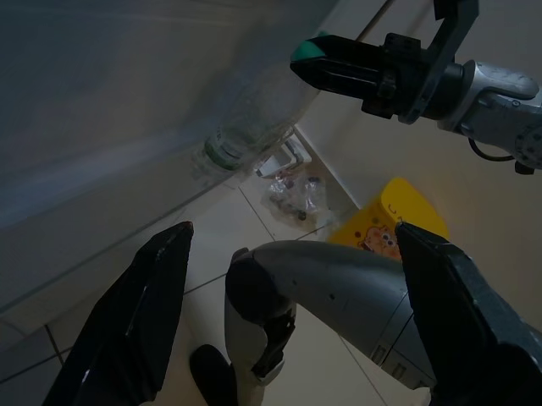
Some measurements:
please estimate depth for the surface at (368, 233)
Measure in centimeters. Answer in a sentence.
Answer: The distance from the camera to the surface at (368, 233) is 90.7 centimeters.
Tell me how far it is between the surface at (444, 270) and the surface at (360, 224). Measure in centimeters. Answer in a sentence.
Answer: A string stretched from the surface at (444, 270) to the surface at (360, 224) would measure 86.4 centimeters.
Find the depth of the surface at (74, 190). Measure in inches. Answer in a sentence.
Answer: The z-distance from the camera to the surface at (74, 190) is 12.3 inches.
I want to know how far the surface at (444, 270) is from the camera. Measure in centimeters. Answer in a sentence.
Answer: In camera coordinates, the surface at (444, 270) has a depth of 7.9 centimeters.
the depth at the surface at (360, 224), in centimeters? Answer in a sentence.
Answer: The depth of the surface at (360, 224) is 91.8 centimeters.
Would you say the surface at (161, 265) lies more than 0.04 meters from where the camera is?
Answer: yep
